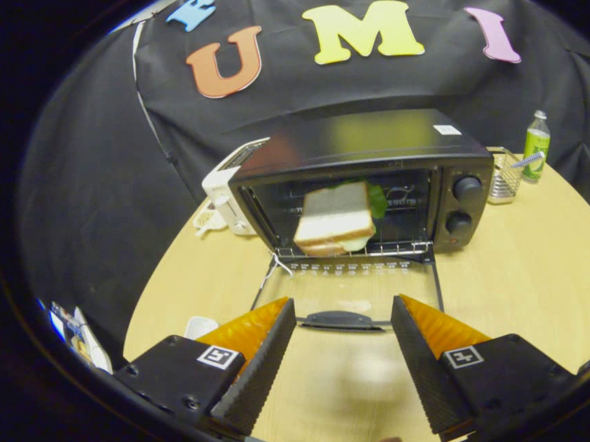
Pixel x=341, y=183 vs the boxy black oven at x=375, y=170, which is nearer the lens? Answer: The boxy black oven at x=375, y=170.
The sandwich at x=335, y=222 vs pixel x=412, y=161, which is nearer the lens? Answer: Pixel x=412, y=161.
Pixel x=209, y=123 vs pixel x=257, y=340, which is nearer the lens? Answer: Pixel x=257, y=340.
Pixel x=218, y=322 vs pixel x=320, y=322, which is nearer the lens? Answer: Pixel x=320, y=322.
